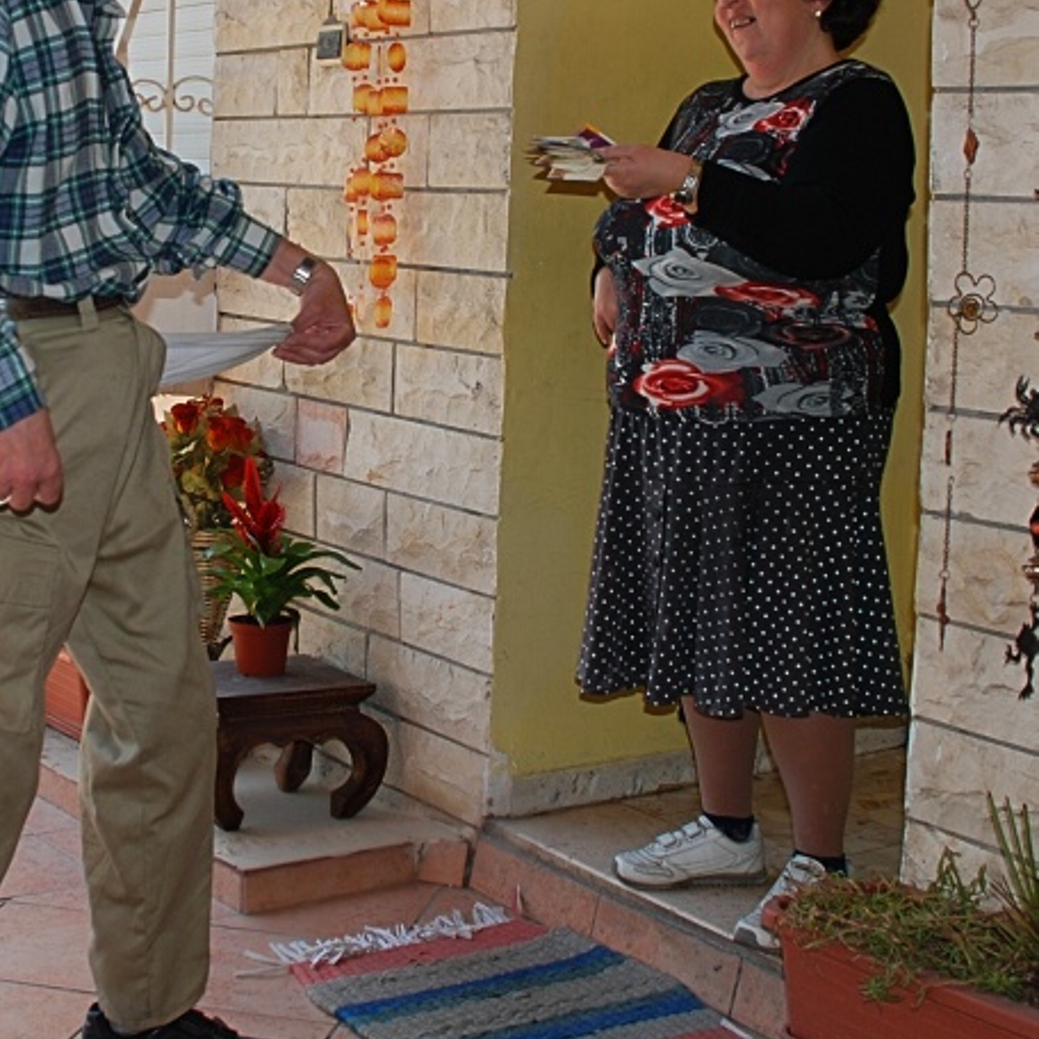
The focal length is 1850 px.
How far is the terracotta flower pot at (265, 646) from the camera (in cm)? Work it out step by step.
Opposite edges: (228, 627), (294, 627)
Physical span: about 12.9 cm
Span in pixels = 294 - 228 = 66 px
Distance = focal length * physical span / span in pixels = 1850 * 12.9 / 66 = 361.6 cm
